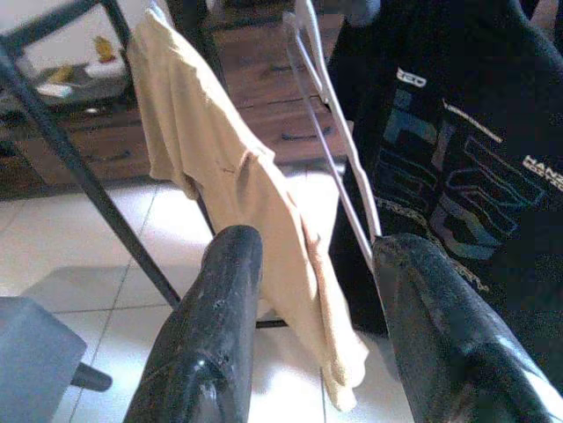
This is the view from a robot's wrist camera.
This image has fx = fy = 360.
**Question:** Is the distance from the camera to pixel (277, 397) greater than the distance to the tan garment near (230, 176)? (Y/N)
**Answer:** Y

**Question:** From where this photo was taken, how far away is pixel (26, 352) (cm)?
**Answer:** It's 60.1 cm away.

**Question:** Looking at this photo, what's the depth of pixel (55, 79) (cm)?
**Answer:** Somewhere near 118.7 cm.

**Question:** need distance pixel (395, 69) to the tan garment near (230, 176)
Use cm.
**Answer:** 23.5 cm or so.

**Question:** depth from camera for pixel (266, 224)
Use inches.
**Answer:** 13.2 in from the camera.

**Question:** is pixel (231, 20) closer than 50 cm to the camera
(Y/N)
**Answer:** N

